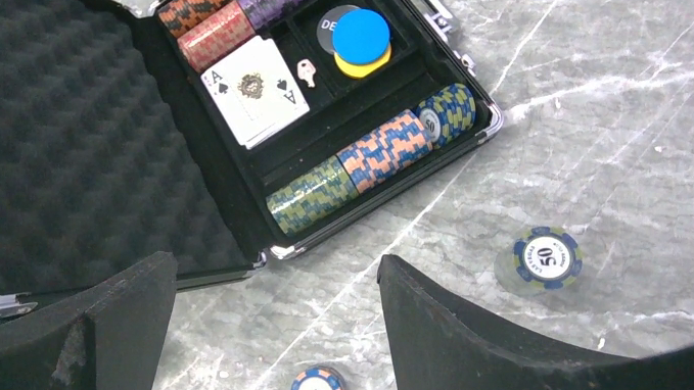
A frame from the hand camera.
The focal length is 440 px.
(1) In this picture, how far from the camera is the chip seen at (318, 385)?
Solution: 34 cm
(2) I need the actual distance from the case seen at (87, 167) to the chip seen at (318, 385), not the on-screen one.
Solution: 23 cm
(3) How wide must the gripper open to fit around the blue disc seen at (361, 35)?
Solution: 5 cm
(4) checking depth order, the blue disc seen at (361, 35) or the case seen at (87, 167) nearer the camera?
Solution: the case
